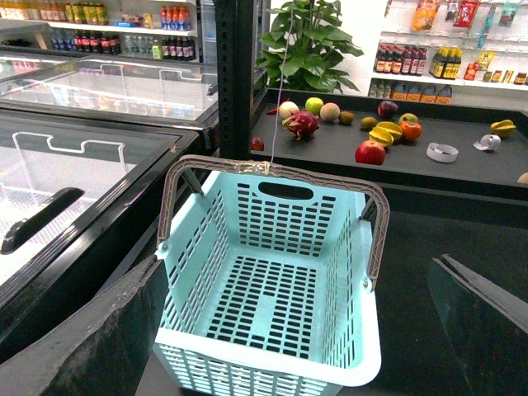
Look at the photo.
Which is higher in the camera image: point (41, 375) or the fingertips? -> the fingertips
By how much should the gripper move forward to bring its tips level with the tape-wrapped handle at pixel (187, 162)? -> about 0.321 metres
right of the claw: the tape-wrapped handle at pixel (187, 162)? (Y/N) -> N
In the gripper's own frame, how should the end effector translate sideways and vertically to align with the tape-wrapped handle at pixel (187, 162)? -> left by 0.108 metres; down by 0.101 metres
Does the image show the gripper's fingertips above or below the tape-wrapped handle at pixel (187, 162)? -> below
